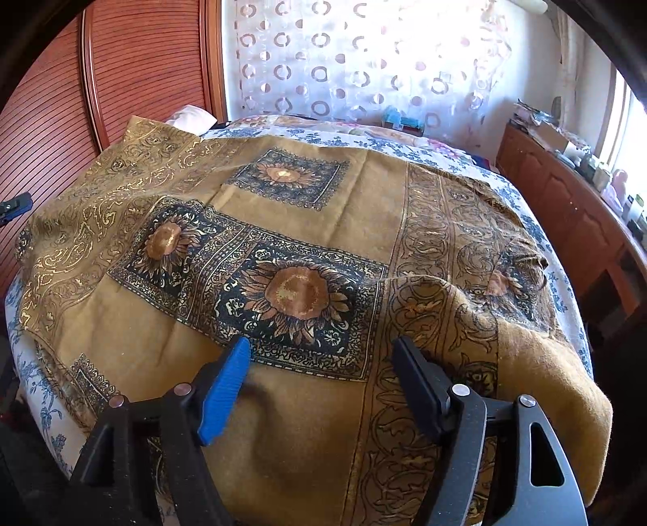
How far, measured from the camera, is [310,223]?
0.18 meters

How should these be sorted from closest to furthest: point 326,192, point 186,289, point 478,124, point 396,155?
1. point 186,289
2. point 326,192
3. point 396,155
4. point 478,124

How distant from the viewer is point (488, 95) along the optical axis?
125.3 centimetres

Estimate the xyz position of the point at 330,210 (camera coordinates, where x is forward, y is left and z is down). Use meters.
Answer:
(0.198, -0.007, -0.052)

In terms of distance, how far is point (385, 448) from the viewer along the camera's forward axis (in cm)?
8.5

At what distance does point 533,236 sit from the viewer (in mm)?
216

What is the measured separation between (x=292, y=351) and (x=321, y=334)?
0.055 ft

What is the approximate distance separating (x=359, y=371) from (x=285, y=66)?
7.209ft

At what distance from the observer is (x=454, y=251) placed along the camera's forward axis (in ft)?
0.55

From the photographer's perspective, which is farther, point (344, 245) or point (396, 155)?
point (396, 155)

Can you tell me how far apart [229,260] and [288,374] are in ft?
0.24

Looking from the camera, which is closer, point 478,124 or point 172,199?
point 172,199

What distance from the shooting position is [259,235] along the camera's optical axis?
6.48 inches

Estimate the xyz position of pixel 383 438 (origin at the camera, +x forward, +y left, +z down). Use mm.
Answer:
(88, -26, 69)

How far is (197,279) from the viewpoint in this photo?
131mm

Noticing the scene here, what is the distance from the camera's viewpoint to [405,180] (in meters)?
0.24

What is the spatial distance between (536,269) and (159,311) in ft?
0.91

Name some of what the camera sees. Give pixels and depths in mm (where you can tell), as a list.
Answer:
- scarf (283, 227): 178 mm
- bed (554, 270)
